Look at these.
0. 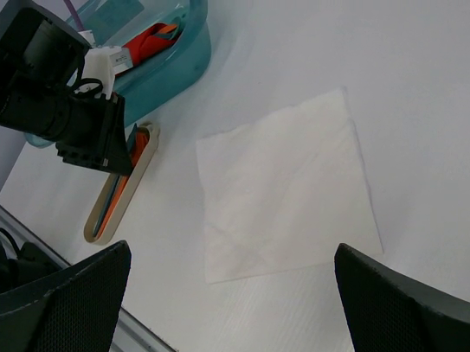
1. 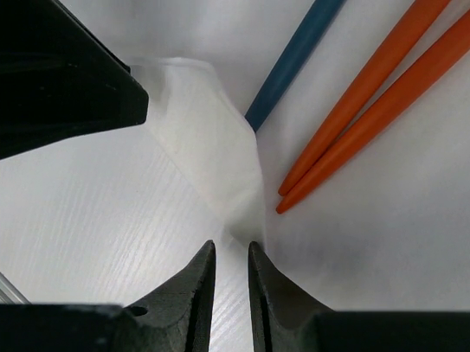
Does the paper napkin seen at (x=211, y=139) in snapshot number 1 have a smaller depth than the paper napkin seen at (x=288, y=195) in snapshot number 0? Yes.
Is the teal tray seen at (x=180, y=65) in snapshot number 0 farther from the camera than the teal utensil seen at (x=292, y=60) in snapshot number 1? Yes.
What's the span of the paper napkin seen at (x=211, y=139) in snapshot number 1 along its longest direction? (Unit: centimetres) 8.9
